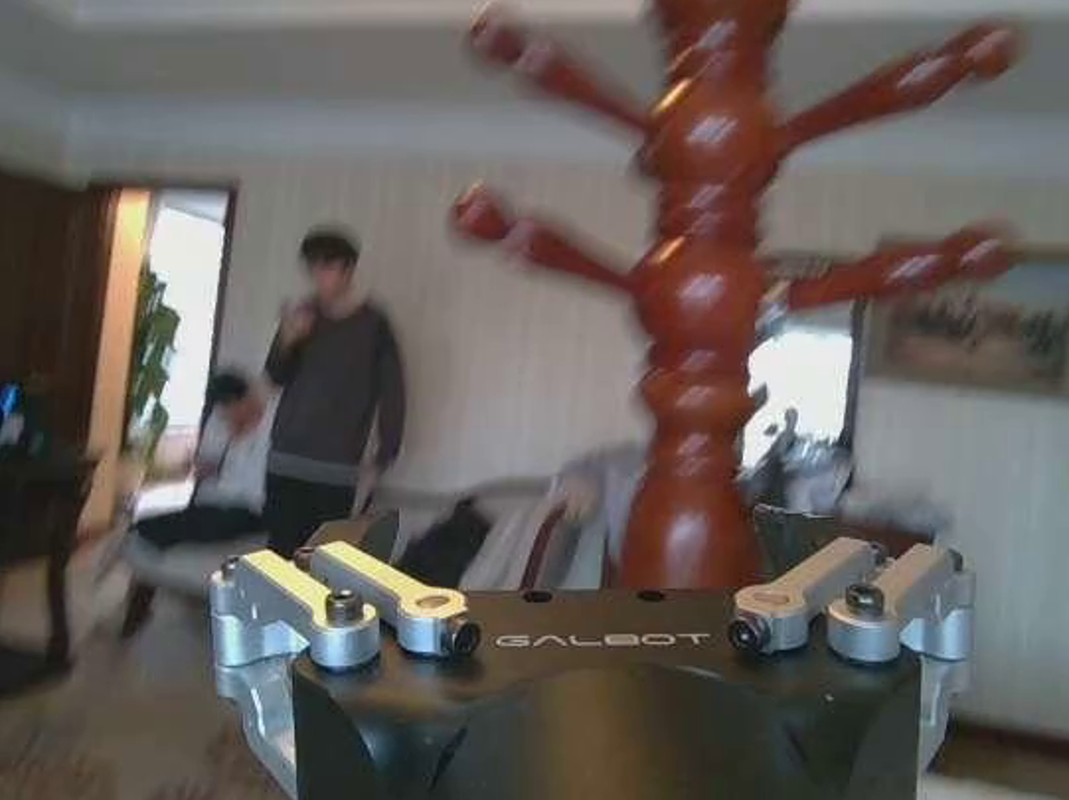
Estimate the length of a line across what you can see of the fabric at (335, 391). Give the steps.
Physical span ≈ 60.1 cm
Edge pixels: (332, 318), (339, 482)
Span in the image = √((339 − 332)² + (482 − 318)²) = 164 px
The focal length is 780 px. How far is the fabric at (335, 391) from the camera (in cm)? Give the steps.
Depth = focal length × physical span / span in the image = 780 × 60.1 / 164 = 285.8 cm
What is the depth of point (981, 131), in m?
3.21
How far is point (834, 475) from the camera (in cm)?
289.7
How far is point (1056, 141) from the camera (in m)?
3.14
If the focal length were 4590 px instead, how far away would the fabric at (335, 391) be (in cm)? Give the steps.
Depth = focal length × physical span / span in the image = 4590 × 60.1 / 164 = 1682.1 cm
